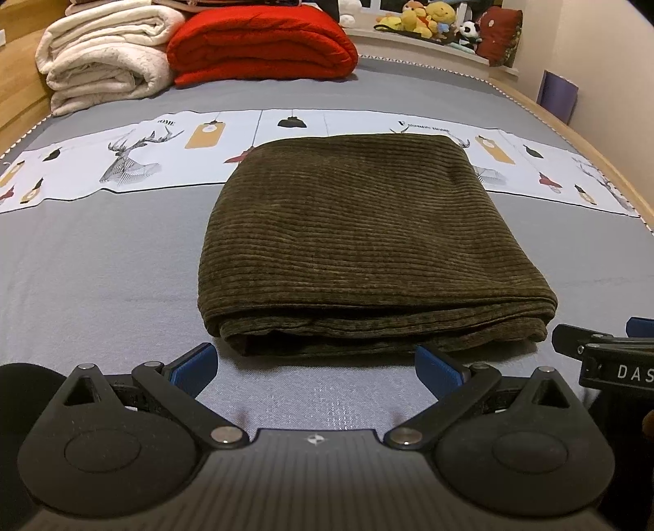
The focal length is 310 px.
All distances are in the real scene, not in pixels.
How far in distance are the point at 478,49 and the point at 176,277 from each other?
5.893ft

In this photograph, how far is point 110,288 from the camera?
26.9 centimetres

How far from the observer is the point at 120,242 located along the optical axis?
315 millimetres

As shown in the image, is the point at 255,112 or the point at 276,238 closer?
the point at 276,238

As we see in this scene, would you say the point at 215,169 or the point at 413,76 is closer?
the point at 215,169

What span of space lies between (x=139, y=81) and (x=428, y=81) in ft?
3.388

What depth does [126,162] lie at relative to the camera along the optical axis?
1.440ft

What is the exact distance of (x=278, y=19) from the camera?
2.038ft

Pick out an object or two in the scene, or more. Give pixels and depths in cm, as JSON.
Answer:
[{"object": "red quilt", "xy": [261, 45], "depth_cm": 69.2}, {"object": "dark olive corduroy pants", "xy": [360, 237], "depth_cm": 25.3}, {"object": "white printed strip", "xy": [134, 159], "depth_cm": 44.6}]

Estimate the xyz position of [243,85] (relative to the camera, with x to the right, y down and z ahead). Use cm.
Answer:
(-21.8, -54.3, 74.4)

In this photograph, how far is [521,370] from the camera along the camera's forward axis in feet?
0.752

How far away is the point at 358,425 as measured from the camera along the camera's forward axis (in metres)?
0.197

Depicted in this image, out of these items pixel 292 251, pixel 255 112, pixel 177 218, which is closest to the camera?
pixel 292 251

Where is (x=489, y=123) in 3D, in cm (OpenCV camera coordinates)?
(48.7, -42.3, 68.8)

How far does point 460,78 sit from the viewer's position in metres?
1.117

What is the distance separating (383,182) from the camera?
1.039 ft

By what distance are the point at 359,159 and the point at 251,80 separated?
2.246 feet
